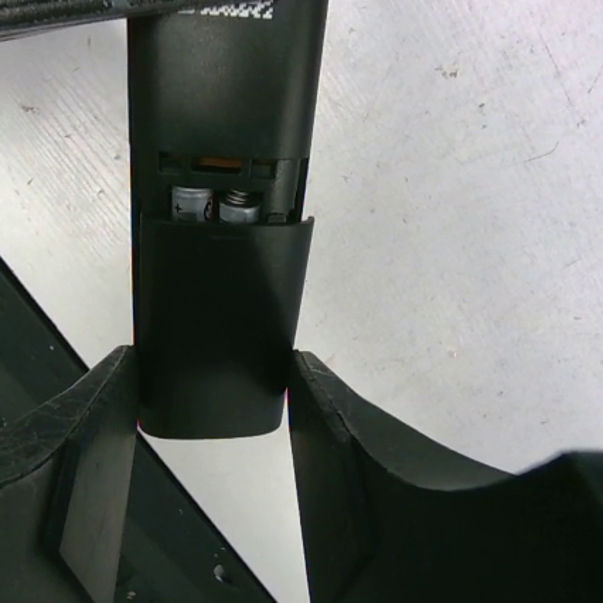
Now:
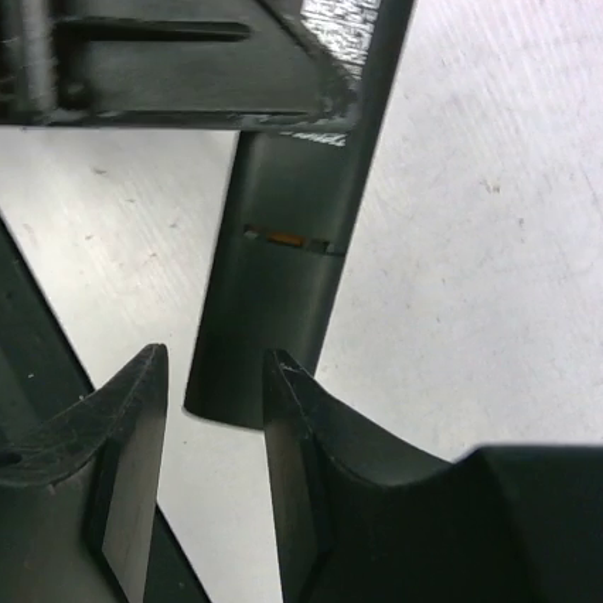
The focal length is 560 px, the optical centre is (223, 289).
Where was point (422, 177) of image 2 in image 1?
[374, 70]
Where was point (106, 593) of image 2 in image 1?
on the gripper
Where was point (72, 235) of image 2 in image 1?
[11, 182]
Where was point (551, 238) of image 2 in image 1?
[514, 120]
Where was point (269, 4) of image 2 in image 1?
moved
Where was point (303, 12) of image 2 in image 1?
out of view
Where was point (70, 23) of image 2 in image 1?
moved
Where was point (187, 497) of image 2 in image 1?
hidden
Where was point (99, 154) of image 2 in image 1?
[24, 89]
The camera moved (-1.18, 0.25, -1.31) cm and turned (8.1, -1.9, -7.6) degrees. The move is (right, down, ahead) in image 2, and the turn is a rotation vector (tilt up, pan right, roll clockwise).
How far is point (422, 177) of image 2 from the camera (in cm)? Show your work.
In image 1: (374, 70)
Lens distortion: small
Without the rotation = (374, 70) rotated by (-8.1, 1.9, 7.6) degrees = (409, 177)
Disparity in x = 409 − 422 = -13 px
Pixels from centre = 409 − 223 = 186 px
Depth = (focal length × move right − pixels from centre × move ahead) ÷ disparity = (560 × (-1.18) − 186 × (-1.31)) ÷ (-13) = (-660.8 − (-243.66)) ÷ (-13) = -417.14 ÷ (-13) = 32.1 cm
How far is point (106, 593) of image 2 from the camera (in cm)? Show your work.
In image 1: it moves with the camera, so can't triangulate
Estimated depth ≈ 7.9 cm
